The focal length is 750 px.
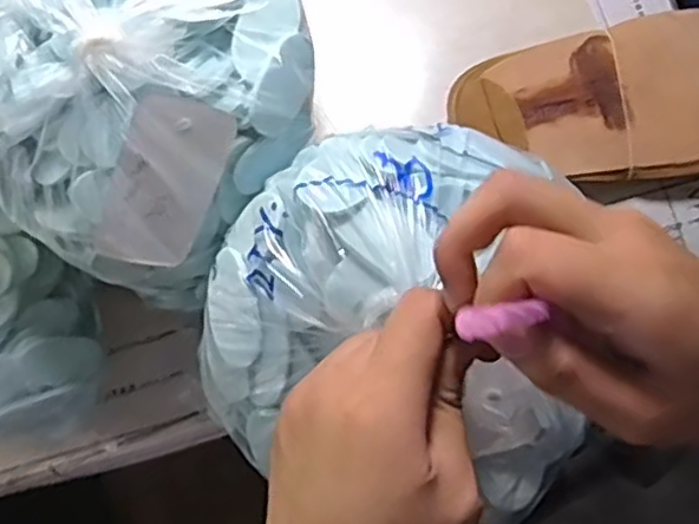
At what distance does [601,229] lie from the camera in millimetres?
256

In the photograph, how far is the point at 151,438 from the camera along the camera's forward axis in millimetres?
565

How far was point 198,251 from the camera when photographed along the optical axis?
0.440 meters

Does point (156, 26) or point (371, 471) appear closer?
point (371, 471)

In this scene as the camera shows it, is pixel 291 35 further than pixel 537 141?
No

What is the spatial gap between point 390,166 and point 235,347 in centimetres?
11.8

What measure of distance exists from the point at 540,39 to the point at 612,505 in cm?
35.9

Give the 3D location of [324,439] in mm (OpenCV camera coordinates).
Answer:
(-8, 61, 278)

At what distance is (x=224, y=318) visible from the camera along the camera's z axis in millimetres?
386

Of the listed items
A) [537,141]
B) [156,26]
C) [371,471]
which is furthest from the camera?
[537,141]

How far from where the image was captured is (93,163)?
39.8cm

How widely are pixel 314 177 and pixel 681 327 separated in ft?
0.586

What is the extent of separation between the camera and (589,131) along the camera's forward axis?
54.4cm

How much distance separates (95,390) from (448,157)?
0.308m

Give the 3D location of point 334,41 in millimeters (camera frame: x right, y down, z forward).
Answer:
(-12, -182, 597)

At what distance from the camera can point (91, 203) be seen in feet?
1.337

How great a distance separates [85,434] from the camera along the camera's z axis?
55.9 cm

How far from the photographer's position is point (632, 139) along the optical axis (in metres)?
0.544

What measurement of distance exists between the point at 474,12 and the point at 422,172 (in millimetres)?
266

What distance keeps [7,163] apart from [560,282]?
0.308 metres

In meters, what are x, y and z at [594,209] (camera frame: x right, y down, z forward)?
(0.087, -0.020, 0.263)

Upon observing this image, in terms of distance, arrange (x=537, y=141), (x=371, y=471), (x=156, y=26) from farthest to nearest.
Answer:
1. (x=537, y=141)
2. (x=156, y=26)
3. (x=371, y=471)

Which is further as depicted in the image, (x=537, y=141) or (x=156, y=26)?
(x=537, y=141)
